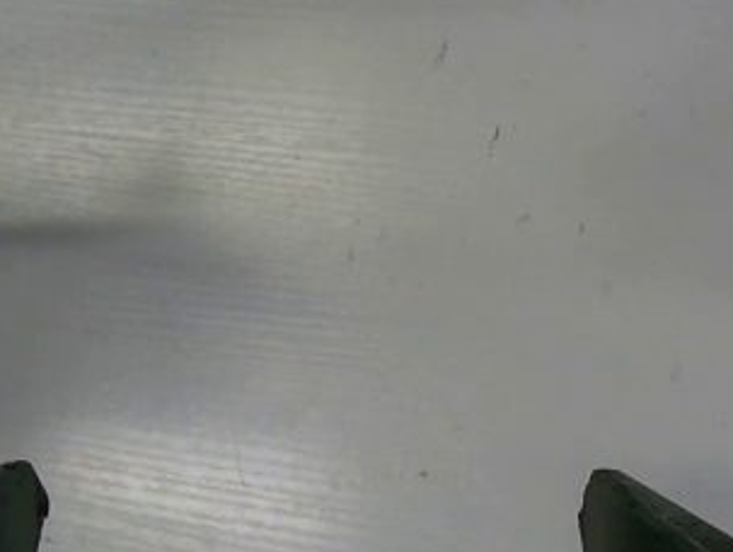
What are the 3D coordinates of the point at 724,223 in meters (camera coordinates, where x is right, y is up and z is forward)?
(0.120, 0.017, 0.325)

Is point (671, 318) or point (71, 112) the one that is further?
point (71, 112)

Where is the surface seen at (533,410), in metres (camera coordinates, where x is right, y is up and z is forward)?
(0.060, -0.049, 0.340)

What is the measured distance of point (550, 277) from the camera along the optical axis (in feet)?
1.111

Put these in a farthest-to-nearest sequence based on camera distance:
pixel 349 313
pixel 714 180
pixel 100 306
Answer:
pixel 100 306, pixel 349 313, pixel 714 180

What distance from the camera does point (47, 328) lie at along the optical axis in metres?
0.385

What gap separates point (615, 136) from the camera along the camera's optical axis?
33.3cm

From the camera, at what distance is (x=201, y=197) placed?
0.368 metres

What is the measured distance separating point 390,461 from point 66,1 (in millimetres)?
219

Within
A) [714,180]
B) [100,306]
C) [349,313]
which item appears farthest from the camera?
[100,306]

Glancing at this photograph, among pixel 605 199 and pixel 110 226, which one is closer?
pixel 605 199

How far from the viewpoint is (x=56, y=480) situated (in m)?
0.386

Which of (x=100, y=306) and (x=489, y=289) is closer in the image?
(x=489, y=289)

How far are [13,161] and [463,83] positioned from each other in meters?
0.184

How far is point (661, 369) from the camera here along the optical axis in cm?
33.0

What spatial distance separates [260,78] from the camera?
0.362 meters

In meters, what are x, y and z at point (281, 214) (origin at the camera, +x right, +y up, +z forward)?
(-0.032, 0.023, 0.361)

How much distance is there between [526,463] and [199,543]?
134 mm

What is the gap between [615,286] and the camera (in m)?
0.333

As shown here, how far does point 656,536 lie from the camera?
11.2 centimetres

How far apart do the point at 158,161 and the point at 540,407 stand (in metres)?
0.173

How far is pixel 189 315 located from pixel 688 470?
193 millimetres

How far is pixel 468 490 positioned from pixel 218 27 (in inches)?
7.72
